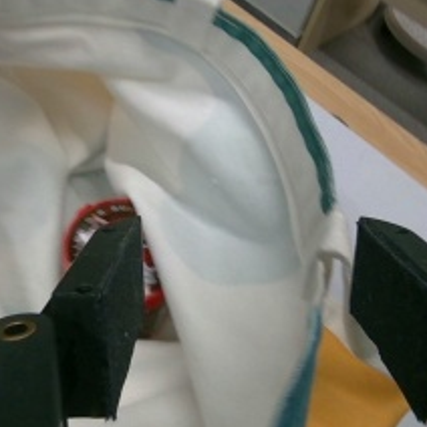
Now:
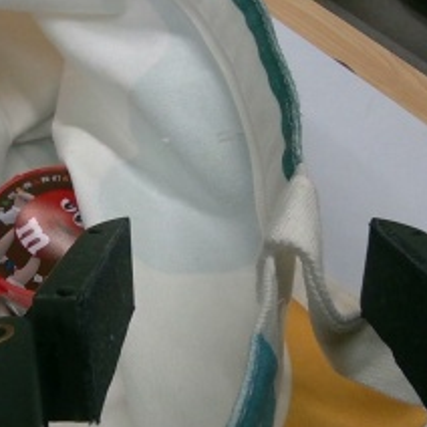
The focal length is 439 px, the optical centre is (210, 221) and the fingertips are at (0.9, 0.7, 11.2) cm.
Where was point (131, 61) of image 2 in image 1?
[185, 117]
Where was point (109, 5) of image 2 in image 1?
[164, 71]
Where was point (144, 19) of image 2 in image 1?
[193, 84]
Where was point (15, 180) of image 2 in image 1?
[90, 207]
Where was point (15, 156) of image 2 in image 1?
[70, 185]
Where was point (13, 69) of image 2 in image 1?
[73, 115]
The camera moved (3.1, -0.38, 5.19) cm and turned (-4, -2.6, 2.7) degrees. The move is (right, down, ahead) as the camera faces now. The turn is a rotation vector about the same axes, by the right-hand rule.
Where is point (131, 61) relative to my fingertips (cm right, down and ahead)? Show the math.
Match in image 1: (185, 117)
Lens distortion: small
Corrected for the turn = (185, 117) rotated by (4, 2.6, -2.7) degrees = (199, 85)
Parallax in x = 199 − 131 = 68 px
Pixels from centre = 199 − 210 = -11 px
Depth = (focal length × move right − pixels from centre × move ahead) / parallax = (439 × 3.1 − (-11) × 5.19) / 68 = (1360.9 − (-57.09)) / 68 = 1417.99 / 68 = 20.9 cm
Right of the camera = (x − centre x) × depth / focal length = (131 − 210) × 20.9 / 439 = -3.8 cm
Down from the camera = (y − centre y) × depth / focal length = (61 − 221) × 20.9 / 439 = -7.6 cm
From the fingertips = (right, down, depth) − fingertips = (-3.8, -7.6, 20.9) − (0.9, 0.7, 11.2) = (-4.7, -8.3, 9.7) cm
Between the fingers? no
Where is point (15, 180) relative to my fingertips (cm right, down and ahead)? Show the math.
Match in image 1: (90, 207)
Lens distortion: small
Corrected for the turn = (90, 207) rotated by (4, 2.6, -2.7) degrees = (109, 182)
Parallax in x = 109 − 15 = 94 px
Pixels from centre = 109 − 210 = -101 px
Depth = (focal length × move right − pixels from centre × move ahead) / parallax = (439 × 3.1 − (-101) × 5.19) / 94 = (1360.9 − (-524.19)) / 94 = 1885.09 / 94 = 20.1 cm
Right of the camera = (x − centre x) × depth / focal length = (15 − 210) × 20.1 / 439 = -8.9 cm
Down from the camera = (y − centre y) × depth / focal length = (180 − 221) × 20.1 / 439 = -1.9 cm
From the fingertips = (right, down, depth) − fingertips = (-8.9, -1.9, 20.1) − (0.9, 0.7, 11.2) = (-9.8, -2.6, 8.9) cm
Between the fingers? no
